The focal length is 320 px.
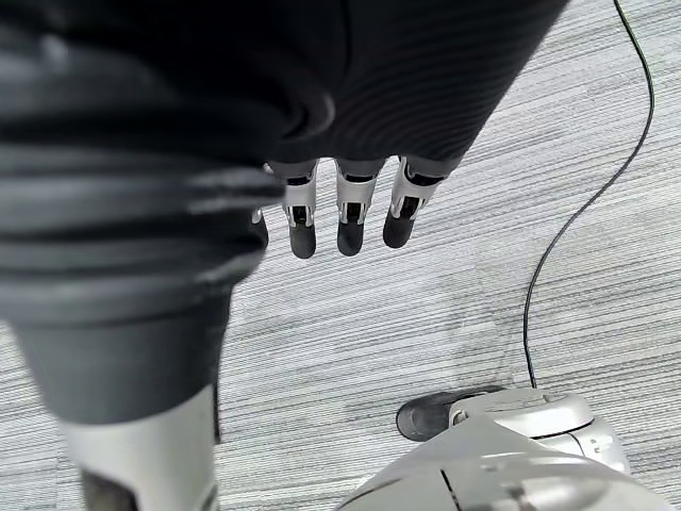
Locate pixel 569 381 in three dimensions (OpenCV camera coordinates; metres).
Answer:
(0.339, 0.162, 0.456)

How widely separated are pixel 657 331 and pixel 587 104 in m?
0.362

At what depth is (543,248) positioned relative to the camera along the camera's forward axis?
49.6 centimetres

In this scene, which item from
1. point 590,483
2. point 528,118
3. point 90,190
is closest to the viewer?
point 90,190

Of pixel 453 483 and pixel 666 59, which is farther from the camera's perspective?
pixel 666 59

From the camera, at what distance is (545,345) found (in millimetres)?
473

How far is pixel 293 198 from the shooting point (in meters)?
0.143

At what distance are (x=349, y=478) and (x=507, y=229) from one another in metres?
0.473

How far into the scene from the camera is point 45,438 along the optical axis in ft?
2.412

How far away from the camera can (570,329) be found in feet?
1.532

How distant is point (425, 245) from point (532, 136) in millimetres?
249

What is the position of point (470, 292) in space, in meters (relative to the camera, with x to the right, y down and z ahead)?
(0.223, 0.038, 0.515)

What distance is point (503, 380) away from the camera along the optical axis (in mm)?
479

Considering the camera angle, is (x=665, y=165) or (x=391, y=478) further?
(x=665, y=165)

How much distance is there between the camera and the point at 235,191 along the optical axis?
0.052m

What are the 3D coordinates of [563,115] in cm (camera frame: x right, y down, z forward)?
(37.8, -25.0, 52.2)

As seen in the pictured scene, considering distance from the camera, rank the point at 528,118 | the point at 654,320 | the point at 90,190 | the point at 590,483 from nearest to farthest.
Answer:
the point at 90,190, the point at 590,483, the point at 654,320, the point at 528,118

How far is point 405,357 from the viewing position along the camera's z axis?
525mm

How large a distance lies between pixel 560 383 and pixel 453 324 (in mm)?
162

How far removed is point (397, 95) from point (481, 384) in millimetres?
523

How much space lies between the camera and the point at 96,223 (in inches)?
1.63

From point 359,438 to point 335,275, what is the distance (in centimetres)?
27.4

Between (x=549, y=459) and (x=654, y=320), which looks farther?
(x=654, y=320)
